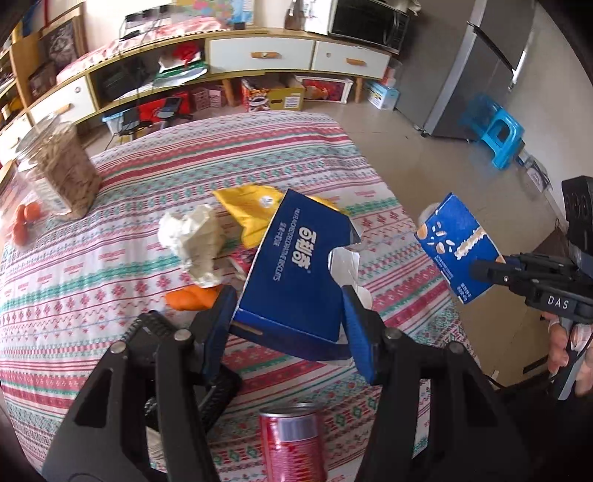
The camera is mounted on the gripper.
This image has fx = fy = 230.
Of pixel (331, 53) and pixel (285, 413), the camera is closer to pixel (285, 413).
As for pixel (253, 309) and pixel (132, 240), the farther away is pixel (132, 240).
Of pixel (362, 329) and pixel (256, 233), the one farther from the camera is pixel (256, 233).
Pixel (188, 71) is at a depth of 70 centimeters.
